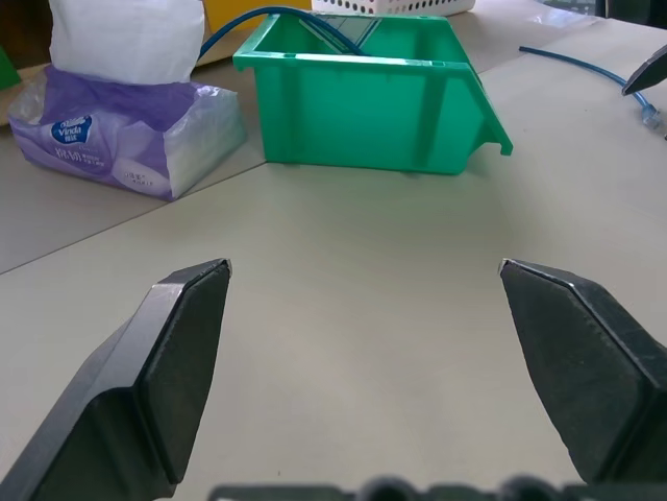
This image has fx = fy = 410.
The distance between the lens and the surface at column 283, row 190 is 27.2cm.
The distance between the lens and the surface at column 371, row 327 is 19.2cm.
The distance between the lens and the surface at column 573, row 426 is 7.5cm.
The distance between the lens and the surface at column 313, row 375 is 17.3cm.
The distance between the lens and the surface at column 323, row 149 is 28.4cm.
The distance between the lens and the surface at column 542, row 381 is 8.5cm.
